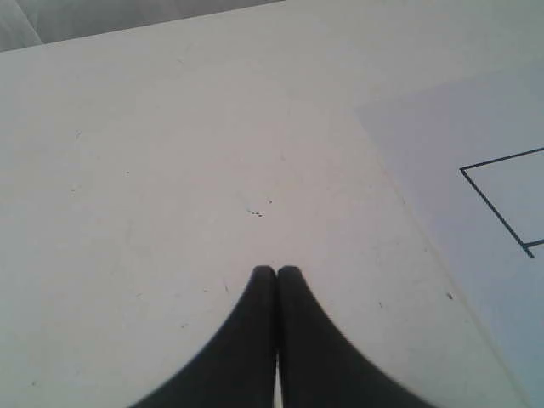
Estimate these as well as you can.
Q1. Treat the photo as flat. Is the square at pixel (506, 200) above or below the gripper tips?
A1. above

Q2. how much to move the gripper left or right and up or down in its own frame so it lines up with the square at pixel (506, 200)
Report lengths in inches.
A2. 6.4in right, then 1.6in down

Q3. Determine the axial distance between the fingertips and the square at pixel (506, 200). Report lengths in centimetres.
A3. around 17.3cm

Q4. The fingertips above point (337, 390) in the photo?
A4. yes

